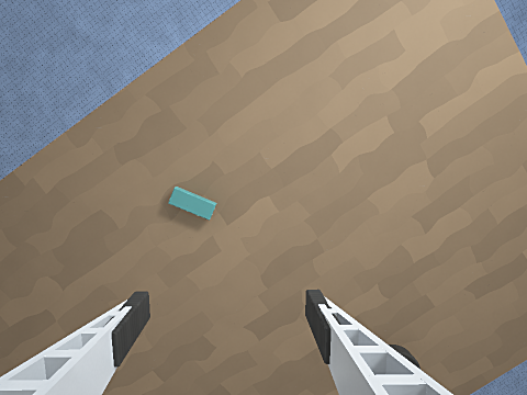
After a 100 millimeters push forward along its pointing axis, is the end effector still shy of the block seen at <192, 203>? Answer yes or no.
yes
How far apart are the jaw tips and the point at <195, 184> (mm)?
The point at <195, 184> sits 279 millimeters from the gripper's fingertips.
Give the two-axis move, ignoring depth, that centers the gripper on the block seen at <192, 203>. (Unit: mm)
Aligning the claw with the block seen at <192, 203> in the gripper's own frame takes 72 millimeters left and 16 millimeters up.
Teleop here — fingers closer to the point at <278, 15> or the point at <316, 127>?
Checking the point at <278, 15> against the point at <316, 127>, the one nearer my gripper is the point at <316, 127>.
